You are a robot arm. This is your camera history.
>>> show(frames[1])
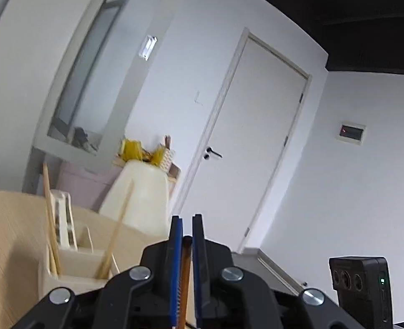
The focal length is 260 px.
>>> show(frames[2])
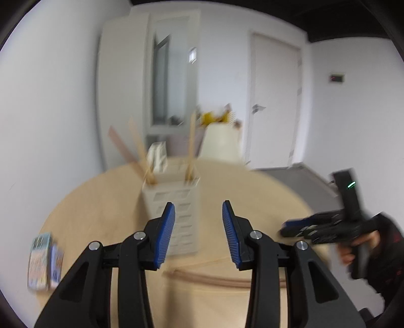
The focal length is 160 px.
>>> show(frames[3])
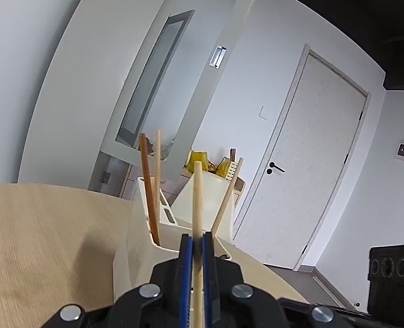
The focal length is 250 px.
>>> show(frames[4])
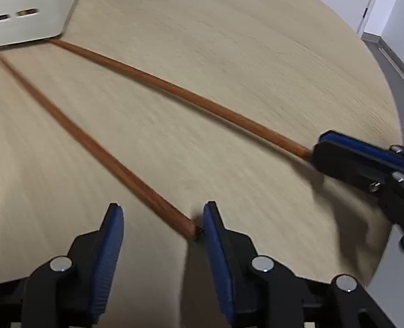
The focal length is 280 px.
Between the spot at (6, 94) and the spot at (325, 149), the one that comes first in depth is the spot at (325, 149).
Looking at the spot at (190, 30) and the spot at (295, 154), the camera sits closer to the spot at (295, 154).
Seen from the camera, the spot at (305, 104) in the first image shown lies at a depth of 9.5 feet.
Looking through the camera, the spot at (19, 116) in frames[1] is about 3.0 feet away.
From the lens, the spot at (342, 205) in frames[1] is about 7.8 feet away.
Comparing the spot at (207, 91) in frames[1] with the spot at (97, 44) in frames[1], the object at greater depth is the spot at (207, 91) in frames[1].
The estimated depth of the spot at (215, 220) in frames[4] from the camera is 0.3 feet.
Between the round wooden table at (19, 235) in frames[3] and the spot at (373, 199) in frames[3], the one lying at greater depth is the spot at (373, 199) in frames[3].
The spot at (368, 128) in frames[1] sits 7.5 feet from the camera.
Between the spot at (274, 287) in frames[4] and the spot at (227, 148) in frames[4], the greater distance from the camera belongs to the spot at (227, 148) in frames[4].
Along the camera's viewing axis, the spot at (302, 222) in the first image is 9.1 feet out.
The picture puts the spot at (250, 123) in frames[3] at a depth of 7.4 feet.
